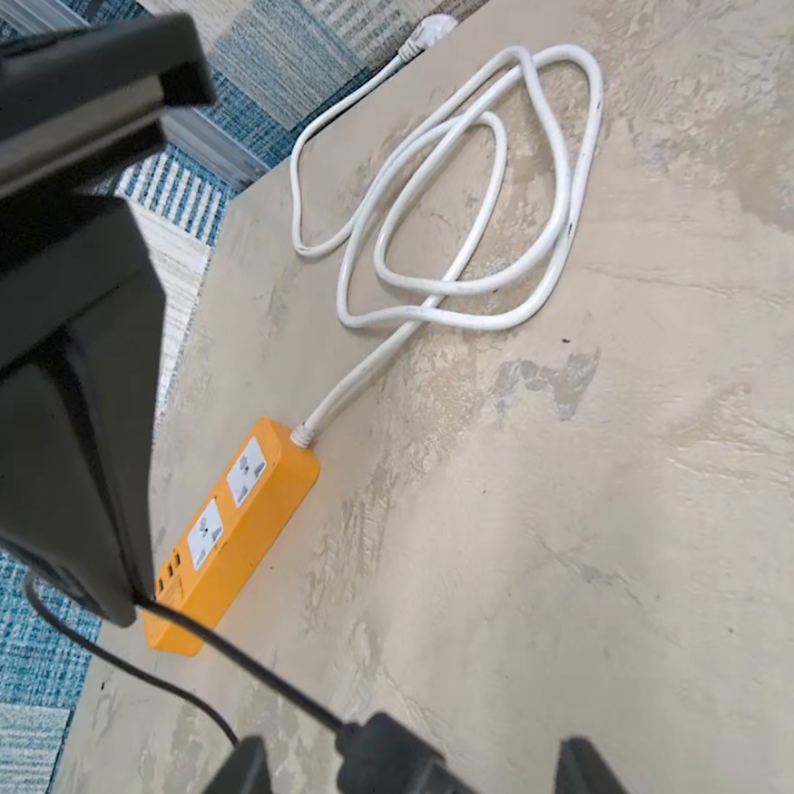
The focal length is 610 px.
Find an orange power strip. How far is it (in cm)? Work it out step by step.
Location: (270, 475)
Endpoints: (176, 610), (291, 441)
Apparent size = √((291 − 176)² + (610 − 441)²) = 204 px
Physical size ≈ 12.6 cm
Distance = focal length × physical size ÷ apparent size = 610 × 12.6 ÷ 204 = 37.7 cm
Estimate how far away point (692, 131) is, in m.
0.285
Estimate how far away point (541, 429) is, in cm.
28.2
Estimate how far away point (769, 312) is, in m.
0.229
